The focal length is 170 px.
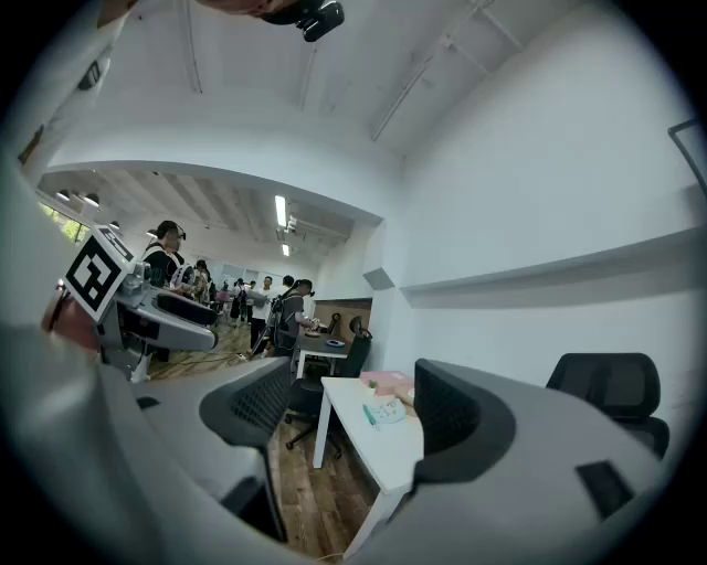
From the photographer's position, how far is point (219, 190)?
10.051 ft

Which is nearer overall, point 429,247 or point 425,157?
point 429,247

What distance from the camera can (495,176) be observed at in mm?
653

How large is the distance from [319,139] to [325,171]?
0.451m

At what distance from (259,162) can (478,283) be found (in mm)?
1889

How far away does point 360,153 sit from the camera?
154.7cm

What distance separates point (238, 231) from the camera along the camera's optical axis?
4459 mm

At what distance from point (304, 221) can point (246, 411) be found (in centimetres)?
362.4

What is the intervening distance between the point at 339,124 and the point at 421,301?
2120 mm

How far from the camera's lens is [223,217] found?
13.214 ft

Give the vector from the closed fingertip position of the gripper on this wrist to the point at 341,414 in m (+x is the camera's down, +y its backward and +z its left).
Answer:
(0.526, -0.483, 0.042)

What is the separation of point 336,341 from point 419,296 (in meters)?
1.376

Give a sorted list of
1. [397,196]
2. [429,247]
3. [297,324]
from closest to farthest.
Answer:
[429,247], [397,196], [297,324]

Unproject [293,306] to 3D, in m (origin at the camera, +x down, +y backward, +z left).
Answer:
(0.349, -1.987, 0.748)

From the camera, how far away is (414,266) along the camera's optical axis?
4.001 ft

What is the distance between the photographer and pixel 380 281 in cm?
151.6

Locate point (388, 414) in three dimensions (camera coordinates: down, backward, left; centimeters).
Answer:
(59.9, -60.3, -15.3)

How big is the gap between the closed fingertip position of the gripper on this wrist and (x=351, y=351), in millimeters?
1582

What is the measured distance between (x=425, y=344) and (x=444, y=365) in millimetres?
1236

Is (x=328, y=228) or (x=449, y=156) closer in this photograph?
(x=449, y=156)

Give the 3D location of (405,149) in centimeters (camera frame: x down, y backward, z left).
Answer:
(-153.8, -164.4, -62.6)

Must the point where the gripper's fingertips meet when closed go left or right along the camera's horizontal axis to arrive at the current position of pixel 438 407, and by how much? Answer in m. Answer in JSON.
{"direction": "right", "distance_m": 0.046}

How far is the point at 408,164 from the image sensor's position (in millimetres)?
1619

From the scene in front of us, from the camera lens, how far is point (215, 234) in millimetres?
4202

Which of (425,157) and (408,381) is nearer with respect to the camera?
(408,381)

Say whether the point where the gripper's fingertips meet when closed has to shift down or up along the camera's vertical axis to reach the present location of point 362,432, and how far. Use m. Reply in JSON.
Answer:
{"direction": "down", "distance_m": 0.517}

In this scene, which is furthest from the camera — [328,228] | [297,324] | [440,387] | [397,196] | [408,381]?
[328,228]
